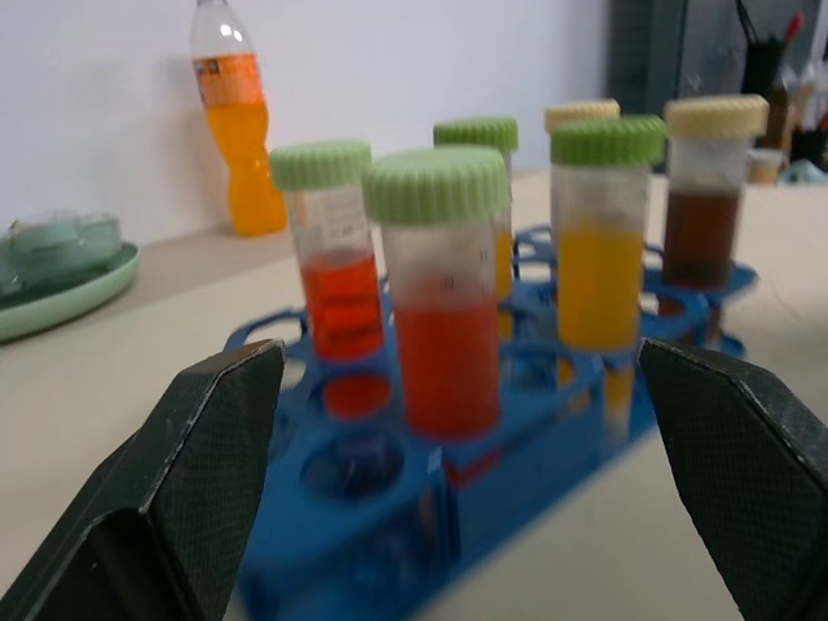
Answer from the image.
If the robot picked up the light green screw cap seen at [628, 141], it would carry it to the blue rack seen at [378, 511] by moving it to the left in the frame.
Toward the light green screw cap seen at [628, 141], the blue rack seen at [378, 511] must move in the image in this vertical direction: up.
